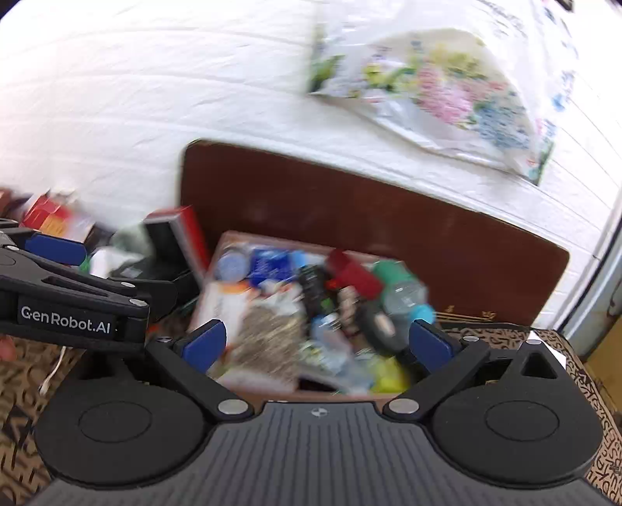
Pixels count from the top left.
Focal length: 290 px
(1) How far does the red box seen at (350, 273) lie from the point of view of this shot?
Solution: ~394 millimeters
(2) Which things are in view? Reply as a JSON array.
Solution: ["robot gripper", "open box of small items", "dark brown panel", "white brick-patterned wall", "floral-printed white bag or cloth", "red boxes", "brown and black patterned surface"]
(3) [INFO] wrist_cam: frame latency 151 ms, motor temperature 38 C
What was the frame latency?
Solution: The frame latency was 151 ms.
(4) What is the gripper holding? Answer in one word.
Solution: Nothing
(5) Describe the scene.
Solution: A black robot gripper with blue pads is in front of an open box filled with many small, colourful items. A dark brown panel leans against a white brick-patterned wall behind it, with a floral-printed white bag or cloth above. More clutter, including red boxes, sits to the left on a brown and black patterned surface.
(6) farther from camera: the surface at (483, 123) or the surface at (494, 299)?
Solution: the surface at (494, 299)
